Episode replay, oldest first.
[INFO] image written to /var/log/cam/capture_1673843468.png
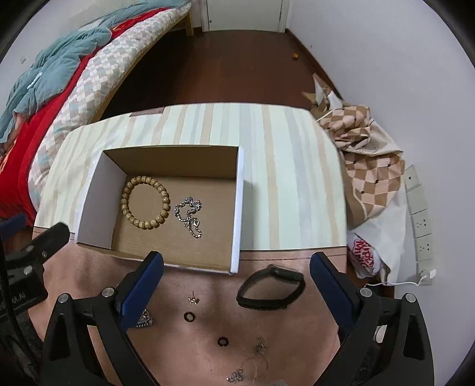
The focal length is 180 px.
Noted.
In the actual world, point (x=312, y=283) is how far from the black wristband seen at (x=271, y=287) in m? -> 0.052 metres
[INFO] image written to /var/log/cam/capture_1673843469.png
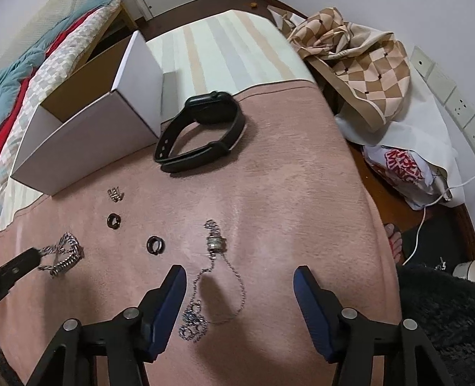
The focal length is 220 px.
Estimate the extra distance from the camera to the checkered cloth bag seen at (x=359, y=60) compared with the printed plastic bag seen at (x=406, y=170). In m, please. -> 0.086 metres
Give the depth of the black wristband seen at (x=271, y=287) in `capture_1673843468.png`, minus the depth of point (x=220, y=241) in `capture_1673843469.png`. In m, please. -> 0.054 metres
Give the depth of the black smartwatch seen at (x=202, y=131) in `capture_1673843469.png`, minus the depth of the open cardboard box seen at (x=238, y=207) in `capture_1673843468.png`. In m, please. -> 0.025 metres
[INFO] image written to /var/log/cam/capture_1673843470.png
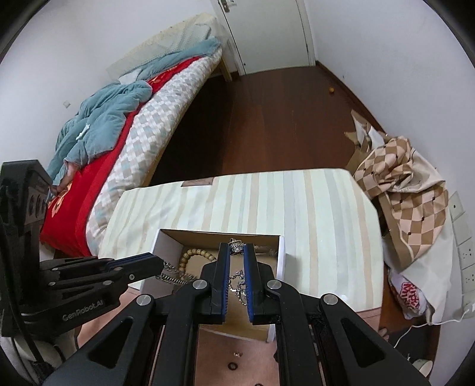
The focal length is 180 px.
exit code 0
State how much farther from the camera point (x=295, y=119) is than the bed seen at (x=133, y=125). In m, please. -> 0.468 metres
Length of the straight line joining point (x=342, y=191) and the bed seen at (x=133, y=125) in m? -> 0.747 metres
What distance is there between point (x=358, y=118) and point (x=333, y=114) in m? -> 0.493 metres
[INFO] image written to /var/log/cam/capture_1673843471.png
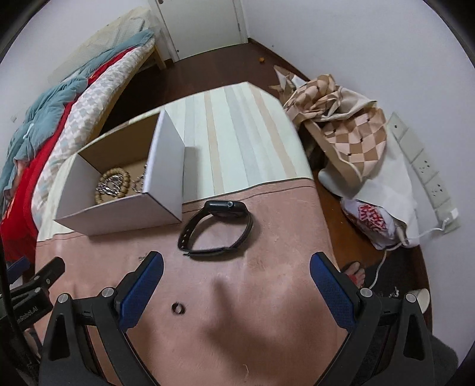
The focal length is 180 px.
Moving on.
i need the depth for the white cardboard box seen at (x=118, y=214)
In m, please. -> 0.156 metres
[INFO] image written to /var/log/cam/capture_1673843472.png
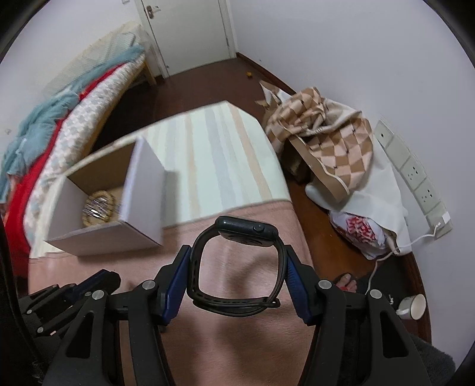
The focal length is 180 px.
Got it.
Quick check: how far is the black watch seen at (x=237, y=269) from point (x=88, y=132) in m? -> 0.760 metres
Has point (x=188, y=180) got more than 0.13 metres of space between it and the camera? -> yes
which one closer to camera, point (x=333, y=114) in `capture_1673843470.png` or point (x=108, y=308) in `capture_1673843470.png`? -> point (x=108, y=308) in `capture_1673843470.png`
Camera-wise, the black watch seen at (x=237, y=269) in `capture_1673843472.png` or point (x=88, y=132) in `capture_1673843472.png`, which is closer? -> the black watch seen at (x=237, y=269) in `capture_1673843472.png`
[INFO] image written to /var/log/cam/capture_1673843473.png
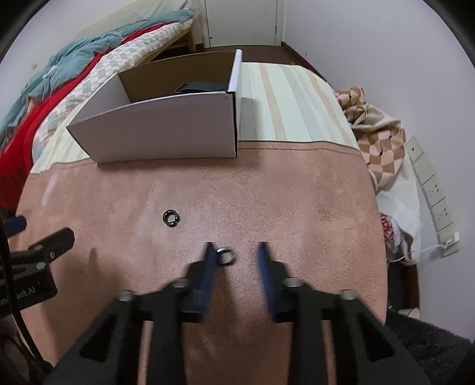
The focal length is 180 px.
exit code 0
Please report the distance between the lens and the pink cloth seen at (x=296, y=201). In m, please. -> 0.144 metres
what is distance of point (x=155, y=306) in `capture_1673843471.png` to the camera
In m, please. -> 0.155 metres
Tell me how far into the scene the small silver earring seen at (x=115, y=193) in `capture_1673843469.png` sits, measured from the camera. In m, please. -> 0.175 metres
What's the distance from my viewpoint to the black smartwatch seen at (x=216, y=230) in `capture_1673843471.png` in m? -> 0.183 metres
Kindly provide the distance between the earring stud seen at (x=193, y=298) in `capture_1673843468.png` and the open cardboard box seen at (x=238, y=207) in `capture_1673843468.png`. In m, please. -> 0.125 metres
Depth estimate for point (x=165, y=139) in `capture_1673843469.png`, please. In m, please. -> 0.165 metres
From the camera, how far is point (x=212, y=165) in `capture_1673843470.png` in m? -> 1.051 metres
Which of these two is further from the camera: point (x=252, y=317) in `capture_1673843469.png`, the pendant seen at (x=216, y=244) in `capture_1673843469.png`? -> the pendant seen at (x=216, y=244) in `capture_1673843469.png`
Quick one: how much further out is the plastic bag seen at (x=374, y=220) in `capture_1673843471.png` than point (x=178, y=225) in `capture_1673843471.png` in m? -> 0.200 metres
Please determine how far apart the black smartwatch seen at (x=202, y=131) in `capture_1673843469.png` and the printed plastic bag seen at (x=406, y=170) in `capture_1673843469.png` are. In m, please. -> 0.453 metres
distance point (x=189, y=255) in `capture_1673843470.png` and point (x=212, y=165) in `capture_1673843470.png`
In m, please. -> 0.826 metres
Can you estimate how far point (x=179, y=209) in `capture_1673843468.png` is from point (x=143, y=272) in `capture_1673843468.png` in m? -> 0.149 metres
